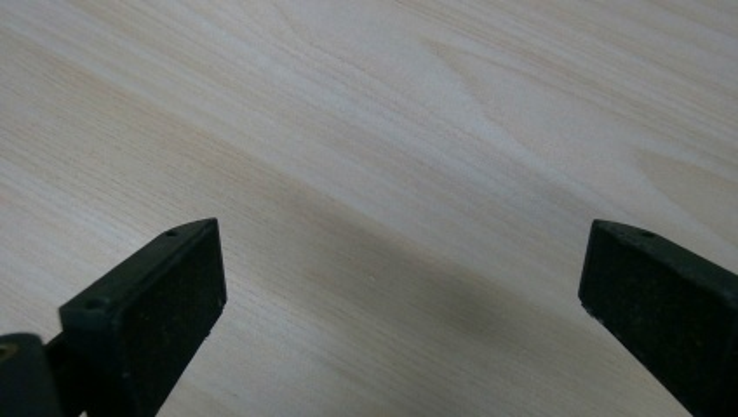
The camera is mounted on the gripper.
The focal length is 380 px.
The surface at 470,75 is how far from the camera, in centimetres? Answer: around 14 centimetres
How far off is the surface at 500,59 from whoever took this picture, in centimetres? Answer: around 14 centimetres
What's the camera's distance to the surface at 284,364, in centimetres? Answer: around 13 centimetres
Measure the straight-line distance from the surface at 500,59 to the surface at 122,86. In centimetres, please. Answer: around 15 centimetres
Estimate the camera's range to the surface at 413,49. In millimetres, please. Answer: around 143 millimetres
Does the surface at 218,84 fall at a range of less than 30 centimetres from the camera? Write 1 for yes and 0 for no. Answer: 1
